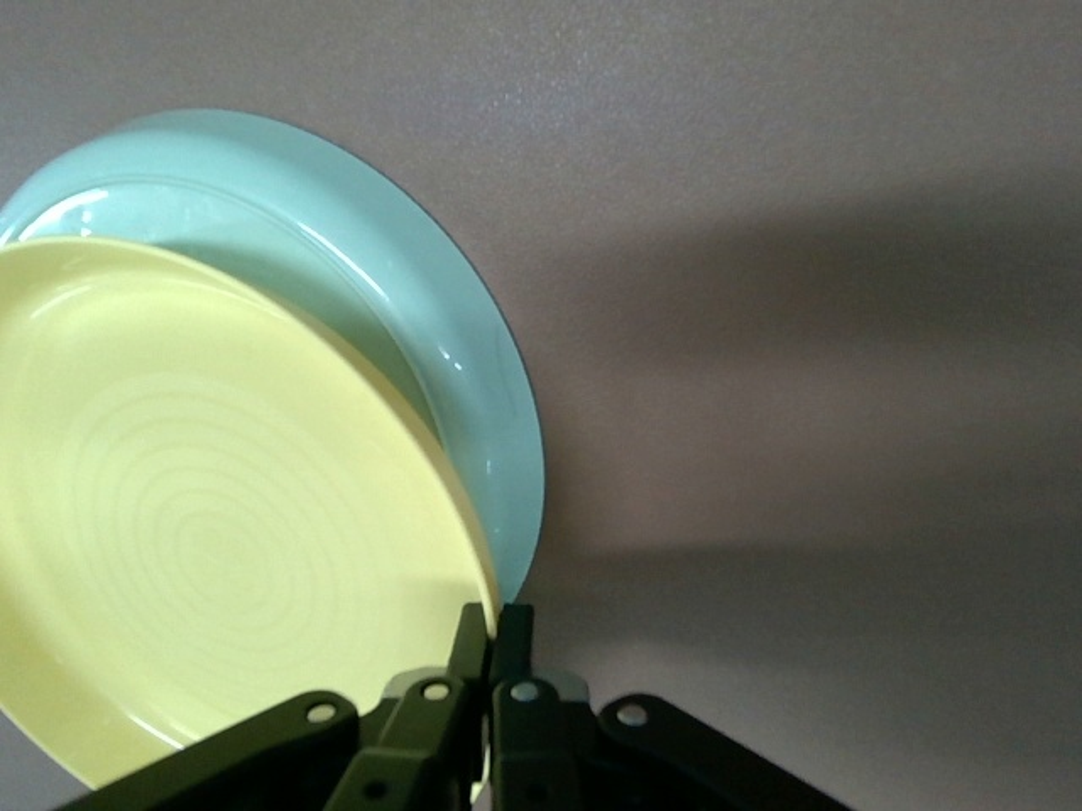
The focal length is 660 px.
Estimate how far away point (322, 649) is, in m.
0.189
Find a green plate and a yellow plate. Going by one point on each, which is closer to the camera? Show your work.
Green plate: at (374, 272), depth ≈ 14.6 cm
Yellow plate: at (205, 541), depth ≈ 18.9 cm
Depths: 14.6 < 18.9
Answer: green plate
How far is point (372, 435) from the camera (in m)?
0.155
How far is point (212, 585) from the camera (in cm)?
19.4
